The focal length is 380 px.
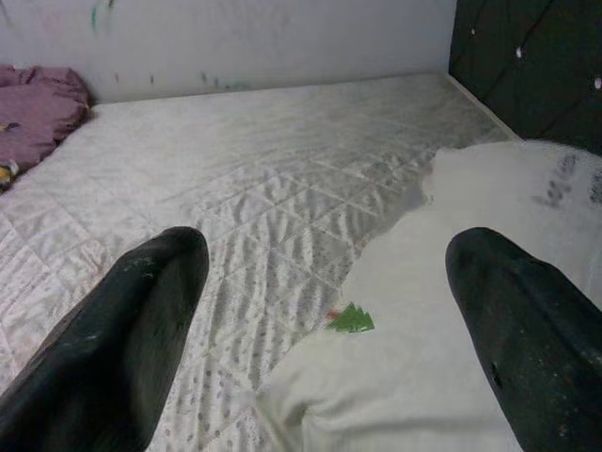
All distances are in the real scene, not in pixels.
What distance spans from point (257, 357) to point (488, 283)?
0.436 metres

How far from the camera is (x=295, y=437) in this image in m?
0.344

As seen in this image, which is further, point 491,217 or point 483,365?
point 491,217

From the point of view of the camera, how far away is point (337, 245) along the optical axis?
63.4 centimetres

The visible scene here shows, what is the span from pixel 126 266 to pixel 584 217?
45.1cm

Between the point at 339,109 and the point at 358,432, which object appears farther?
the point at 339,109

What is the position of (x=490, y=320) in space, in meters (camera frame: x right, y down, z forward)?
(0.039, 0.020, 0.080)

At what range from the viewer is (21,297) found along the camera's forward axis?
0.600 m

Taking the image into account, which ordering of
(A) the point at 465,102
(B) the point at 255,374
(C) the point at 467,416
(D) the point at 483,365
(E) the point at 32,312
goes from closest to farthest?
1. (D) the point at 483,365
2. (C) the point at 467,416
3. (B) the point at 255,374
4. (E) the point at 32,312
5. (A) the point at 465,102

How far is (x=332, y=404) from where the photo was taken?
0.315 metres

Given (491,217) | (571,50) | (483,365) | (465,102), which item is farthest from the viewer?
(465,102)

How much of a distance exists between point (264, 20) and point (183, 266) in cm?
128.3

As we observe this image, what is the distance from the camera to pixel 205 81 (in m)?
1.297

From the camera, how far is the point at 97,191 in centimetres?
84.1

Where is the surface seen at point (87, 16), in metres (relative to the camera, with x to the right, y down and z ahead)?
(-0.670, -0.646, 1.176)

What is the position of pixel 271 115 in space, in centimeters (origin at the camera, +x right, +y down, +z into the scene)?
(-9.6, -31.7, 110.2)

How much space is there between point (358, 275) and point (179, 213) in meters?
0.453

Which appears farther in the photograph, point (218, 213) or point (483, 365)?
point (218, 213)

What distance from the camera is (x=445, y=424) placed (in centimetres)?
27.1

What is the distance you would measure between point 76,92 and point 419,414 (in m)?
1.373

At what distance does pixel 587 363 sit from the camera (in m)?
0.056

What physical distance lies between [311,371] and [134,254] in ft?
0.951

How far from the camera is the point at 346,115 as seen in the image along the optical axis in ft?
3.462
